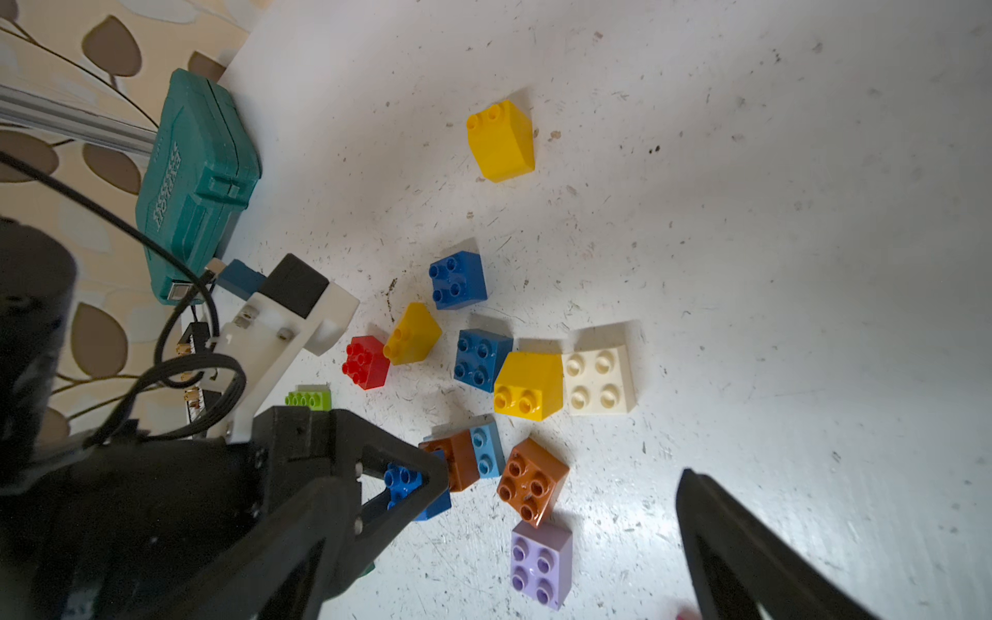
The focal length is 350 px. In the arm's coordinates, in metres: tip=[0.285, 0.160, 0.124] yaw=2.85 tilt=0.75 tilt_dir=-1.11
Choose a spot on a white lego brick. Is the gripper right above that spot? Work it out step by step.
White lego brick: pixel (597, 371)
Where the gripper would land: (610, 418)
Error right in the picture ≈ -0.005 m
Error up in the picture ≈ 0.024 m
Picture right, in the arm's axes = (cos(yaw), sin(yaw)) = (cos(2.85), sin(2.85)) = (-0.958, 0.287)
Picture up, in the arm's axes = (-sin(yaw), cos(yaw)) = (-0.287, -0.958)
Move = error right × picture right + error up × picture up = -0.005 × (-0.958, 0.287) + 0.024 × (-0.287, -0.958) = (-0.002, -0.024) m
Target = tip + move = (0.285, 0.160) + (-0.002, -0.024) = (0.283, 0.136) m
Distance to move = √((-0.002)² + (-0.024)²) = 0.024 m
Lined up (within 0.02 m)? 0.024 ≥ 0.02, so no
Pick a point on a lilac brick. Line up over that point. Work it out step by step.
Lilac brick: pixel (539, 547)
Where the gripper would land: (610, 418)
Error right in the picture ≈ -0.041 m
Error up in the picture ≈ -0.074 m
Picture right, in the arm's axes = (cos(yaw), sin(yaw)) = (cos(2.85), sin(2.85)) = (-0.958, 0.287)
Picture up, in the arm's axes = (-sin(yaw), cos(yaw)) = (-0.287, -0.958)
Move = error right × picture right + error up × picture up = -0.041 × (-0.958, 0.287) + (-0.074) × (-0.287, -0.958) = (0.061, 0.059) m
Target = tip + move = (0.285, 0.160) + (0.061, 0.059) = (0.346, 0.219) m
Distance to move = √(0.061² + 0.059²) = 0.085 m
Already lined up (within 0.02 m)? 0.085 ≥ 0.02, so no
